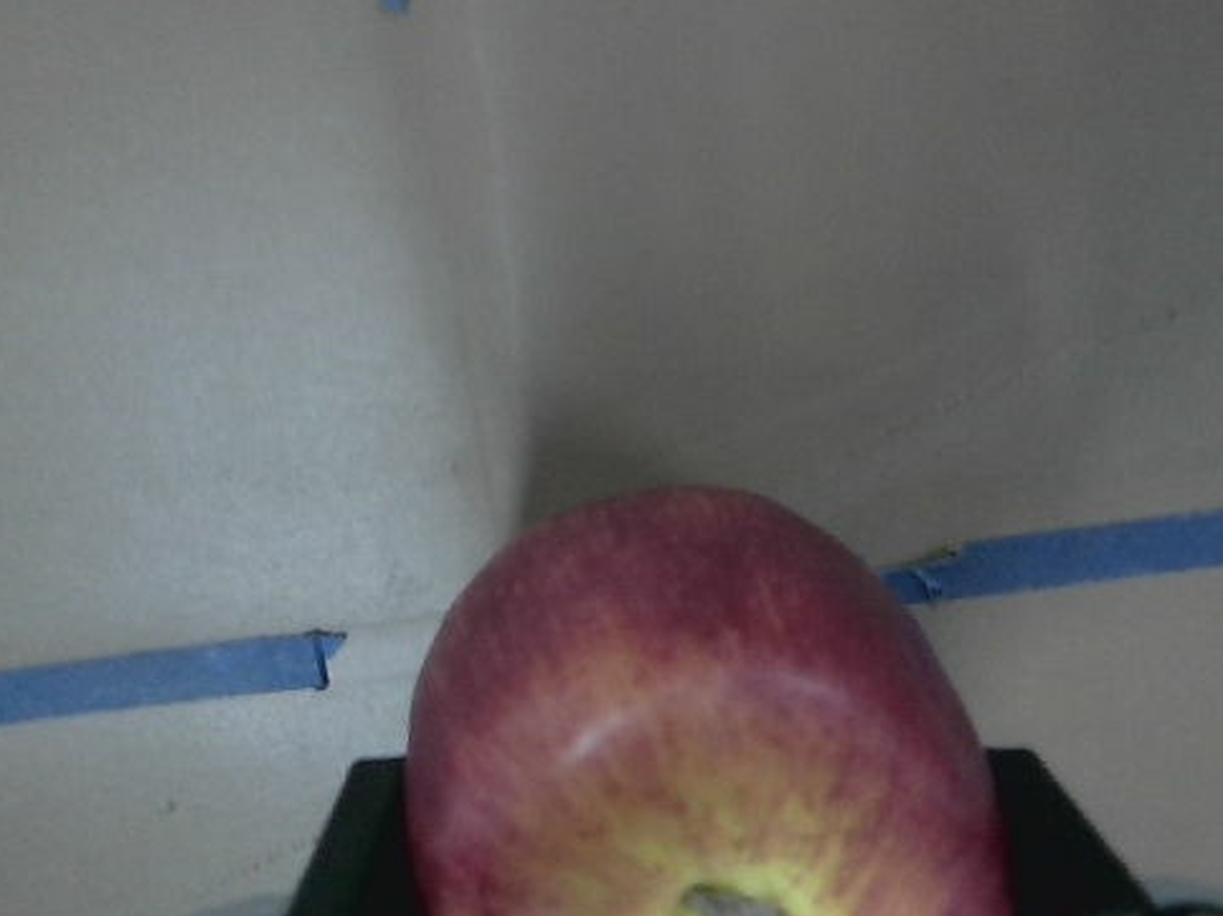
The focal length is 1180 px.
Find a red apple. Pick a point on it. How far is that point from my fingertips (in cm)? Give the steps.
Where the fingertips would meet: at (688, 800), depth ≈ 16.0 cm
Red apple: at (699, 757), depth ≈ 12.8 cm
Forward = object depth - fingertip depth = 12.8 - 16.0 = -3.2 cm
Right of the fingertips ≈ -0.1 cm
Down from the fingertips ≈ -1.6 cm
Total distance = √(forward² + right² + down²) = √((-3.2)² + (-0.1)² + (-1.6)²) = 3.6 cm
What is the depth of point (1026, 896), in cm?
13.1
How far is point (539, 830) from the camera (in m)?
0.128
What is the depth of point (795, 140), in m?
0.176
